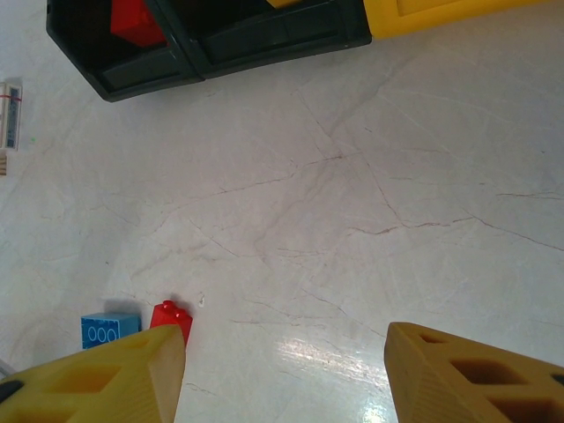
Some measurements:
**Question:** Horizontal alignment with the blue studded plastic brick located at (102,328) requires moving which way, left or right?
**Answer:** Left

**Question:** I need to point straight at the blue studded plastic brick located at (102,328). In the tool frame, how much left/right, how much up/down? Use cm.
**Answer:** Left 16.5 centimetres and down 16.4 centimetres

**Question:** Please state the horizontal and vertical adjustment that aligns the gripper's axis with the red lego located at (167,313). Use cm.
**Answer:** Left 9.2 centimetres and down 12.6 centimetres

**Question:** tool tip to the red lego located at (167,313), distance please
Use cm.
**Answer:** 21.6 centimetres

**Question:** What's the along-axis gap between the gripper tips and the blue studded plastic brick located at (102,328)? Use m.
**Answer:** 0.170 metres

